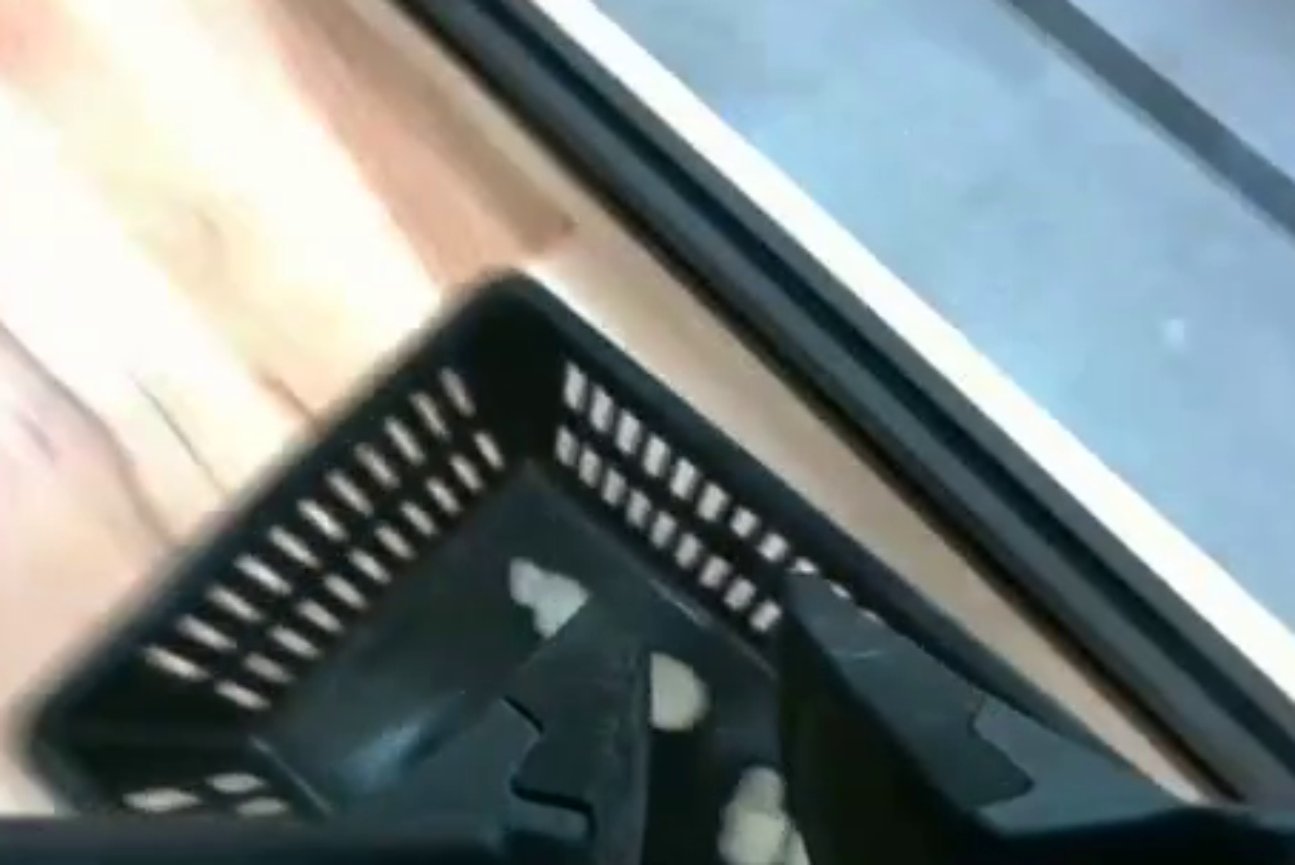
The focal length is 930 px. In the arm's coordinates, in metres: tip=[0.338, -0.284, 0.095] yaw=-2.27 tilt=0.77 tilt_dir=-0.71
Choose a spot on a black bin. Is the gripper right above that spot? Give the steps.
Black bin: pixel (395, 635)
Where the gripper would land: (690, 731)
Offset right in the image ≈ -0.062 m
Offset up in the image ≈ 0.019 m
Image right, in the arm's axes = (cos(yaw), sin(yaw)) = (cos(-2.27), sin(-2.27)) = (-0.644, -0.765)
Image up, in the arm's axes = (-sin(yaw), cos(yaw)) = (0.765, -0.644)
Move = offset right × image right + offset up × image up = -0.062 × (-0.644, -0.765) + 0.019 × (0.765, -0.644) = (0.054, 0.035) m
New position = tip + move = (0.338, -0.284) + (0.054, 0.035) = (0.392, -0.249) m
Length of the move = √(0.054² + 0.035²) = 0.064 m
Lined up (within 0.02 m)? 0.064 ≥ 0.02, so no
